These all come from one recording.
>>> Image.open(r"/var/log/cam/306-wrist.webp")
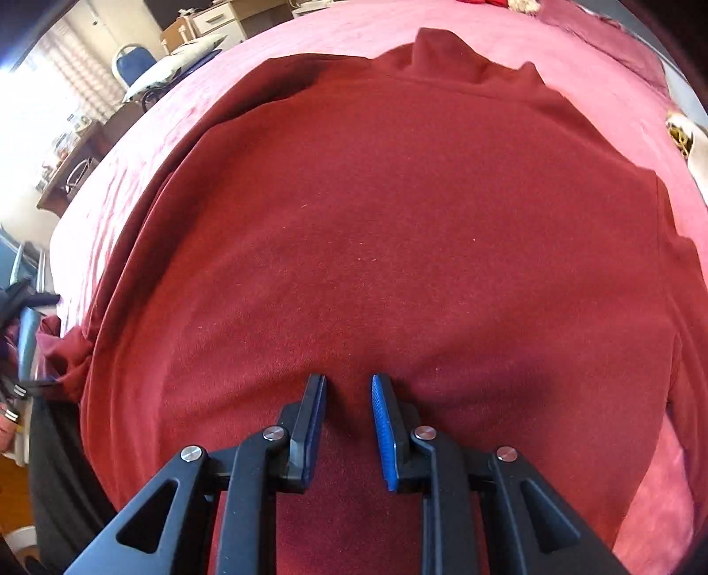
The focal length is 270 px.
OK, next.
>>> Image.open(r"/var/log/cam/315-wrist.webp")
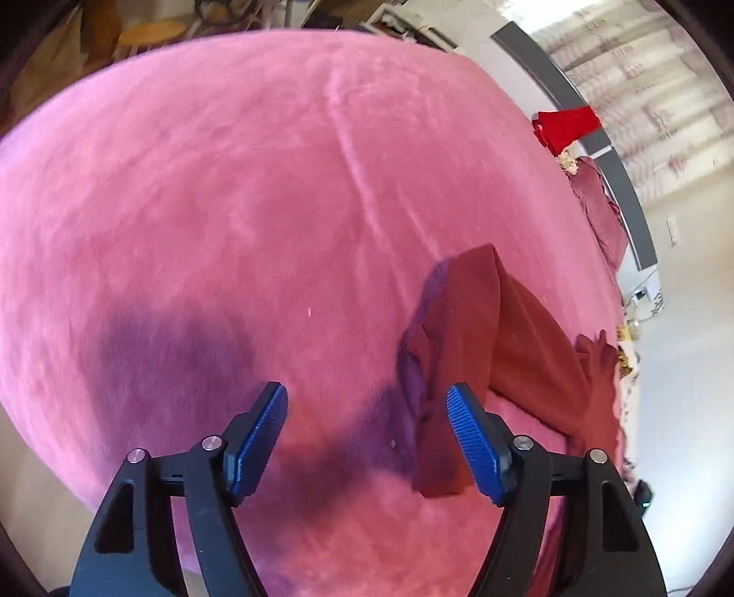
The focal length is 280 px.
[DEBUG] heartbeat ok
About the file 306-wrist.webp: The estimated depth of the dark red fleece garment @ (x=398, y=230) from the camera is 13.3 centimeters.
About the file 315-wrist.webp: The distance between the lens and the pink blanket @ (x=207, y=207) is 11.5 centimeters.
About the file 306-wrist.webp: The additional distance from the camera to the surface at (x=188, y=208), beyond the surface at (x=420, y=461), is 9.0 centimeters.
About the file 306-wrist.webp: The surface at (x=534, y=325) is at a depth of 10.8 centimeters.
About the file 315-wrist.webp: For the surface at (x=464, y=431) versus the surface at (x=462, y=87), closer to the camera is the surface at (x=464, y=431).
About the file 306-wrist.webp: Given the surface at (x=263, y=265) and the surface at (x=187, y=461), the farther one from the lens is the surface at (x=263, y=265).
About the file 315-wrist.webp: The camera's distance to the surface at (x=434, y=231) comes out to 19.3 centimeters.
